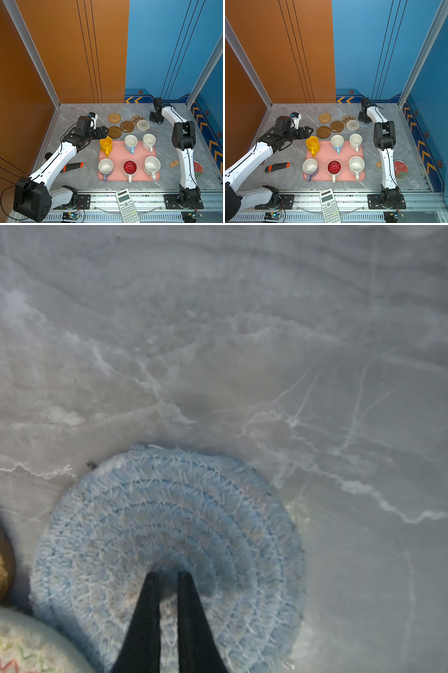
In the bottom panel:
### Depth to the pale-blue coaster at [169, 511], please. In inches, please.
around 4 inches

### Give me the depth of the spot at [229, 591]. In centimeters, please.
around 10 centimeters

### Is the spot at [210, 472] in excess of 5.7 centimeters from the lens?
yes

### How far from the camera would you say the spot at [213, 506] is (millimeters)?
around 96 millimeters

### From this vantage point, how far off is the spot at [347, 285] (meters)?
around 0.10 meters

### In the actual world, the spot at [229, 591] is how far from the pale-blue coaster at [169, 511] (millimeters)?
around 38 millimeters

